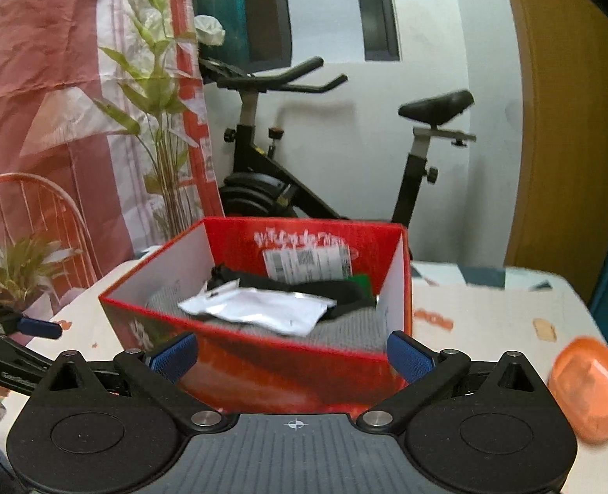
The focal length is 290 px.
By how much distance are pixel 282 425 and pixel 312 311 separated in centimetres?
25.5

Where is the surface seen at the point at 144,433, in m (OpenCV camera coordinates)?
(-0.032, 0.037, 0.043)

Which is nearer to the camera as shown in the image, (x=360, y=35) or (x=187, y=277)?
(x=187, y=277)

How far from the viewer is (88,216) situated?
491 millimetres

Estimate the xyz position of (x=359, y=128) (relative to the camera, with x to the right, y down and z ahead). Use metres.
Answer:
(0.224, -0.474, 1.081)

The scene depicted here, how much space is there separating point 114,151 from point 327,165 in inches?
33.06

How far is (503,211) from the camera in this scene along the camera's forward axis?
2.136ft

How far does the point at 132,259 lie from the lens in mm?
622

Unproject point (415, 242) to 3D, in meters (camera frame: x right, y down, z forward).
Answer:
(0.488, -0.024, 1.217)

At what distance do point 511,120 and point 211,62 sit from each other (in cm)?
95.3

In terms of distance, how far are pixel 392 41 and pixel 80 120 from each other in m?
1.184

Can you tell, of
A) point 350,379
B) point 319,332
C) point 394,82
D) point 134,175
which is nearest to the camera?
point 350,379

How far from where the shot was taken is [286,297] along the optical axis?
0.338 metres

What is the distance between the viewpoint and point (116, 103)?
0.508 m

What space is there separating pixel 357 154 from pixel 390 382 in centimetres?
107.0

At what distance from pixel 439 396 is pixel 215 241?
42.1 cm

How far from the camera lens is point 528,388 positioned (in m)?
0.058

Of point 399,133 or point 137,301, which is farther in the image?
point 399,133

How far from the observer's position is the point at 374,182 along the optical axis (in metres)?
1.149

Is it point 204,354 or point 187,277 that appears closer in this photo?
point 204,354

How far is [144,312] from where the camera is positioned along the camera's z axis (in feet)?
0.740

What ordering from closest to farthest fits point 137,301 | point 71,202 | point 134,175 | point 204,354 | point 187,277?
point 204,354 < point 137,301 < point 187,277 < point 71,202 < point 134,175

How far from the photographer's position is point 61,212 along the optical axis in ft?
1.384
